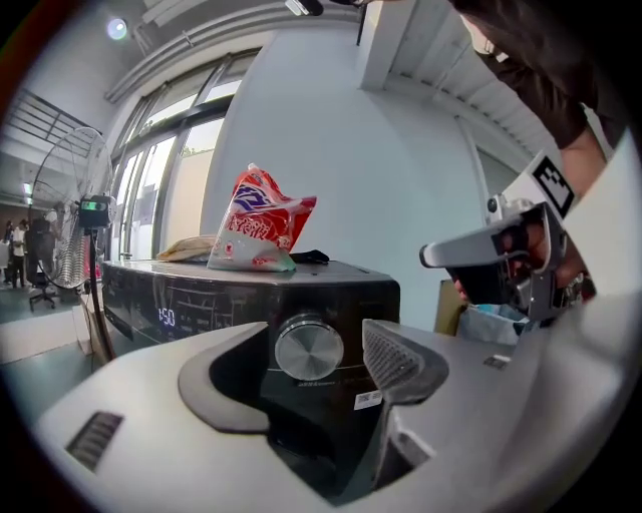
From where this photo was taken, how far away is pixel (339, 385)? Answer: Around 5.5 in.
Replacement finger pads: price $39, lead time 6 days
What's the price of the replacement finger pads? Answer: The finger pads cost $39.
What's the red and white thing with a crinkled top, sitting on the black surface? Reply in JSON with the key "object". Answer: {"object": "plastic bag"}
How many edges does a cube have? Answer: A cube has 12 edges.
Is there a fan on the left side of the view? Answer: Yes, a fan stands on the left.
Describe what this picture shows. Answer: A wide-angle gripper view of a black appliance with a control on its front and packaging on top, in a bright room with tall windows and a person at the right holding a device.
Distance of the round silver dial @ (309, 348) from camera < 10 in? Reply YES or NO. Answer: YES.
